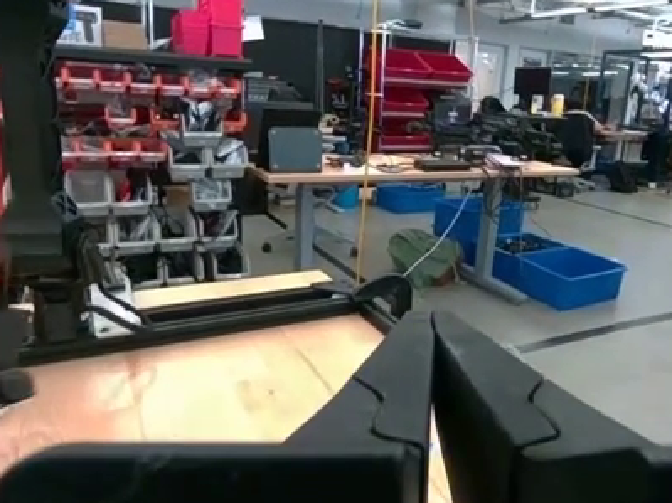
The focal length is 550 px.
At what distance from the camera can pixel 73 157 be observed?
6.464ft

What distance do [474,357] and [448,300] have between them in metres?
3.063

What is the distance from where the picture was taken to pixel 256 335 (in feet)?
2.266

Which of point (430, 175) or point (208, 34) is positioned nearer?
point (208, 34)

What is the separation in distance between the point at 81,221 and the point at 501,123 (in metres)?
3.082

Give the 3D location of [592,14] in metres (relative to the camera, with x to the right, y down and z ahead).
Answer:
(2.592, -2.403, 5.227)

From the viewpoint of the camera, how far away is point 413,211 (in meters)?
4.359

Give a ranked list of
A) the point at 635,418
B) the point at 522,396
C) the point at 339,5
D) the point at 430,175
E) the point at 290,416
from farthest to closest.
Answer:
the point at 339,5 > the point at 430,175 > the point at 635,418 > the point at 290,416 > the point at 522,396

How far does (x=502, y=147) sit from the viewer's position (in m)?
3.199

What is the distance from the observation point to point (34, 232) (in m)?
0.561

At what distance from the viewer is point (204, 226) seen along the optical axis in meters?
2.303

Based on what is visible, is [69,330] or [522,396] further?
[69,330]

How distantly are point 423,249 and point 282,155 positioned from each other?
4.126ft

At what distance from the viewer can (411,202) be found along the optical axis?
4.327 metres

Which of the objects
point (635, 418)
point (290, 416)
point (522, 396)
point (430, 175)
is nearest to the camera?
point (522, 396)

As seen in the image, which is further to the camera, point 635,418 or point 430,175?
point 430,175

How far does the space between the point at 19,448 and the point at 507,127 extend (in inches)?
126.47

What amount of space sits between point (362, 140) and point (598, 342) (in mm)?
1601

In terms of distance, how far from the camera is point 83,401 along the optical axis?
1.785 ft

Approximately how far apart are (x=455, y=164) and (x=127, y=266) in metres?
1.631

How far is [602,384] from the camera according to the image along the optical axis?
2.213 metres

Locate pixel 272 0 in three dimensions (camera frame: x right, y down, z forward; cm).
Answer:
(-58.0, -230.5, 496.2)

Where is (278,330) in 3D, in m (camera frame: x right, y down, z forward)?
(-0.071, 0.101, 0.702)
